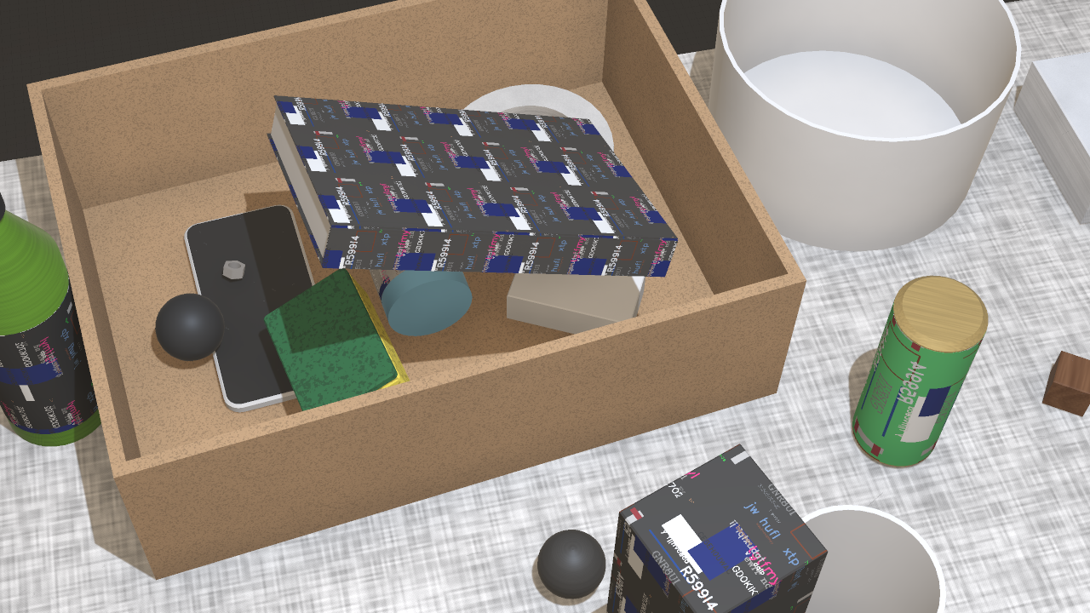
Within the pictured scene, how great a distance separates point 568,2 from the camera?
105.5cm

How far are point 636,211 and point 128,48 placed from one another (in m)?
1.72

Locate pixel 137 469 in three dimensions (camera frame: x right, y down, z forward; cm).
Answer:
(-21.3, 8.5, 79.6)

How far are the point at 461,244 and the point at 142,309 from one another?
0.946ft

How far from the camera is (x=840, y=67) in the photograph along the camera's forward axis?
3.756 feet

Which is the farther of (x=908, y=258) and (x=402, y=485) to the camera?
(x=908, y=258)

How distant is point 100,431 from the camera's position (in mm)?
948

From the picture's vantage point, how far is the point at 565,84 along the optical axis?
1.12 meters

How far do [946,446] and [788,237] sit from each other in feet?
0.61

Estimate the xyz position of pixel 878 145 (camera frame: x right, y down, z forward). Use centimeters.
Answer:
(20.9, -10.1, 95.5)

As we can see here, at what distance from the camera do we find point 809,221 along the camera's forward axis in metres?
1.03

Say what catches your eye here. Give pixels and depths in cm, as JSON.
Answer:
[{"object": "ball", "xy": [571, 564], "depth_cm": 86.0}, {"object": "block", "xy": [573, 300], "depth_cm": 98.0}]

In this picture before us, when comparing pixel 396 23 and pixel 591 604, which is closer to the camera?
pixel 591 604

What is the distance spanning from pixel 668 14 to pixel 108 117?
1.61m

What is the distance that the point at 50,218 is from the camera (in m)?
1.05

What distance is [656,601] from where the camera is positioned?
27.43 inches

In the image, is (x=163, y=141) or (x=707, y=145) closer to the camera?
(x=707, y=145)

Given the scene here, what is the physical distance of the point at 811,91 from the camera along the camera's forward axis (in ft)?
3.71
